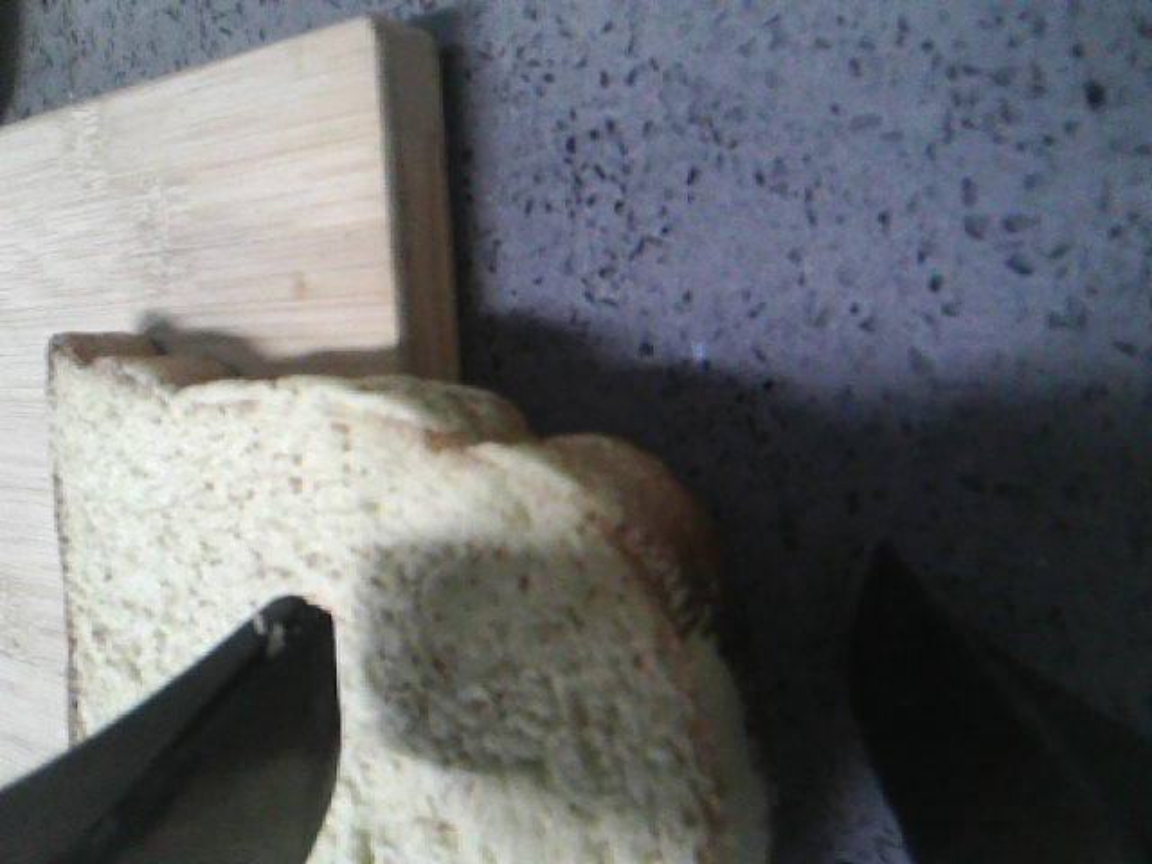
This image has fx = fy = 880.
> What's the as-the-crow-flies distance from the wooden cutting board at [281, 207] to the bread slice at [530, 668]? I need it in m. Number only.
0.095
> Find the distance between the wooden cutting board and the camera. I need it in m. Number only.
0.161
